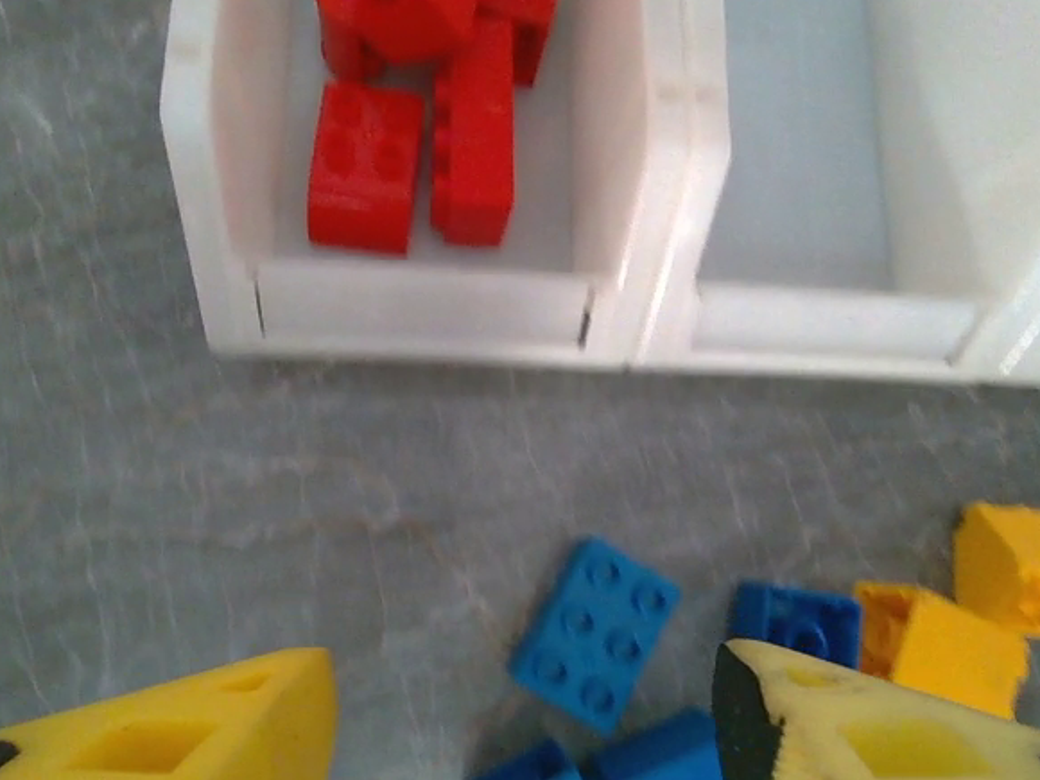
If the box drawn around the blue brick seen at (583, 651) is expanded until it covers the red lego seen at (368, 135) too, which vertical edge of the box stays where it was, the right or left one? right
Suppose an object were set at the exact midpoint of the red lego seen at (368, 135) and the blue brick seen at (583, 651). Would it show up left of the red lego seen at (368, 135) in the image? no
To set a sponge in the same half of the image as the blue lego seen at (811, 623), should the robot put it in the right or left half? right
